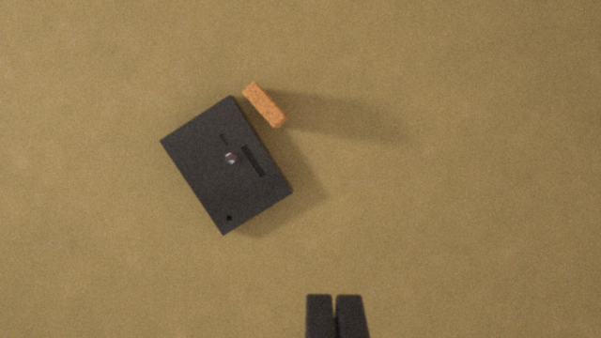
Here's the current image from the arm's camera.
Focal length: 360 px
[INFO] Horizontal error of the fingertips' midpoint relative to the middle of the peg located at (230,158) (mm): 87
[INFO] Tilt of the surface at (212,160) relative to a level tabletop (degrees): 0
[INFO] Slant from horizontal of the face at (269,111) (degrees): 0
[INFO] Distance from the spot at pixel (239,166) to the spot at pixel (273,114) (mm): 81
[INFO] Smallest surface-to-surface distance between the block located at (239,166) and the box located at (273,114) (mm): 16
